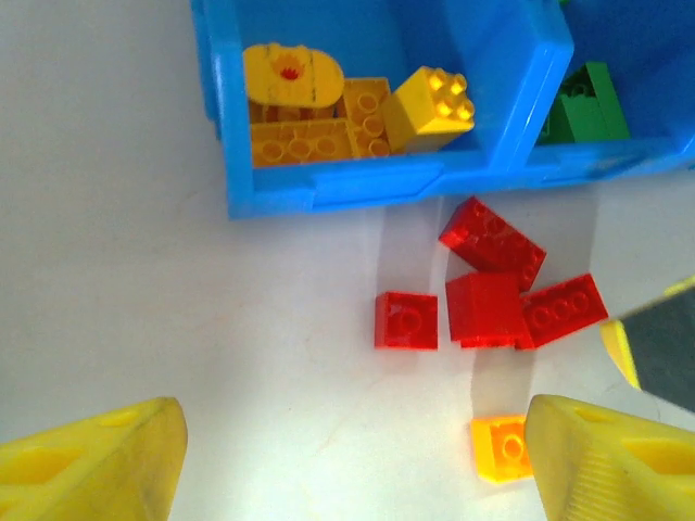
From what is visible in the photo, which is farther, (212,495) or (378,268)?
(378,268)

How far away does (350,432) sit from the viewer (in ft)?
0.78

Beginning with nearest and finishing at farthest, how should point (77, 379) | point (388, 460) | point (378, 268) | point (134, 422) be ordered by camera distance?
point (134, 422)
point (77, 379)
point (388, 460)
point (378, 268)

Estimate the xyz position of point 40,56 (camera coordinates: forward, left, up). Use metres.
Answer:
(0.244, 0.177, 0.117)

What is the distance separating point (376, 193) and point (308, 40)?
131mm

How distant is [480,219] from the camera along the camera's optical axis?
0.27 metres

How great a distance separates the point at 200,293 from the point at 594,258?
0.27m

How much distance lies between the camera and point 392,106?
0.25 meters

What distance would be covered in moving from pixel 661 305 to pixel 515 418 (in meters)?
0.10

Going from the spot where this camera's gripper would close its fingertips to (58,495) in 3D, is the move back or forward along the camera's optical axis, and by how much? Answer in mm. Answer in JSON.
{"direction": "back", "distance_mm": 36}

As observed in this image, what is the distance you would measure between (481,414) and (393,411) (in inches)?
2.25

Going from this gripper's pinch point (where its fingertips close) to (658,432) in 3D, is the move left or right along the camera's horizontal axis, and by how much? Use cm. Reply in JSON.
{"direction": "right", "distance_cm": 5.1}

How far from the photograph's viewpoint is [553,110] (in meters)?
0.30

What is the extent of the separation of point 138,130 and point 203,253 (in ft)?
0.27

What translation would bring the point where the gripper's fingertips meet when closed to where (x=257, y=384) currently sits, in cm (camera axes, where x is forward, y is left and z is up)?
(13.7, 5.0, -3.3)

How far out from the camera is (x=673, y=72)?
0.27 metres

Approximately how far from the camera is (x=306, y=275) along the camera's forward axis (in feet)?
0.83

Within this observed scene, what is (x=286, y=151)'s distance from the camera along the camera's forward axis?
246mm

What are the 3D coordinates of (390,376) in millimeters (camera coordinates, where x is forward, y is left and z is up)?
(250, -25, -68)

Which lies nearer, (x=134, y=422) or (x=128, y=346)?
(x=134, y=422)

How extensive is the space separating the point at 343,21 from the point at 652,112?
0.723ft

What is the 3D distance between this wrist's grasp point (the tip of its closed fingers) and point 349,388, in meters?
0.15

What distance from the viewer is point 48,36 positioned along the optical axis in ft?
0.81

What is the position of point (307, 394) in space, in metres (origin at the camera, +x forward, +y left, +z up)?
(0.235, 0.022, -0.074)

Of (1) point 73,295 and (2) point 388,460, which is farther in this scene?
(2) point 388,460

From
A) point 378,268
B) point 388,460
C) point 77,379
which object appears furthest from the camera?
point 378,268

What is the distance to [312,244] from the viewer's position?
10.14 inches
